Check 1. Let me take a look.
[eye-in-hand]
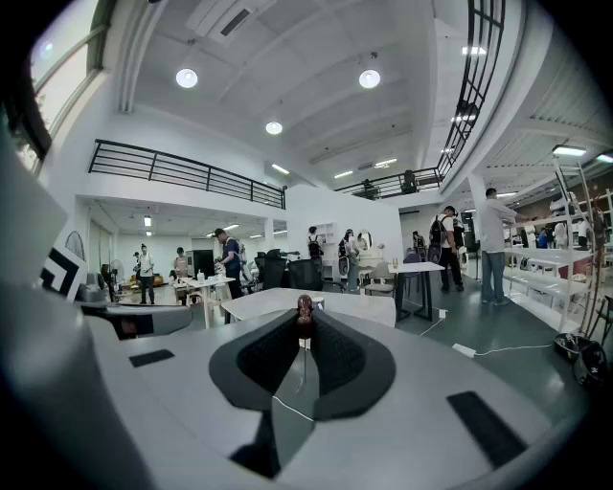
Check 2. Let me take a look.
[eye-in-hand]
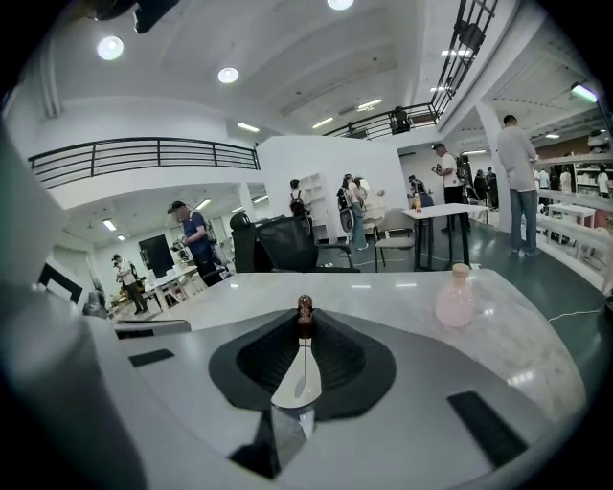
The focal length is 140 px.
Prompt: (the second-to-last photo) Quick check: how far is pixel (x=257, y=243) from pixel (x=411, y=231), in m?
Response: 8.61

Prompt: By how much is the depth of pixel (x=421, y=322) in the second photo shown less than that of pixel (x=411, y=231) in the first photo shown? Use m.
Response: 4.81

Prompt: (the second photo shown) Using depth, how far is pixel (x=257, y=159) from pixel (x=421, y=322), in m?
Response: 5.51

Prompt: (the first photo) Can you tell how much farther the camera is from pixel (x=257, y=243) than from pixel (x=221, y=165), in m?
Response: 5.40

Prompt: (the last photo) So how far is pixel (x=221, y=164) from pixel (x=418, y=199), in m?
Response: 4.73

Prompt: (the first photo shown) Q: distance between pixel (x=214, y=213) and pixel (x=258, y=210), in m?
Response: 1.46

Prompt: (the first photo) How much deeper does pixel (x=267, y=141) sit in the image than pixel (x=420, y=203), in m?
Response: 0.93

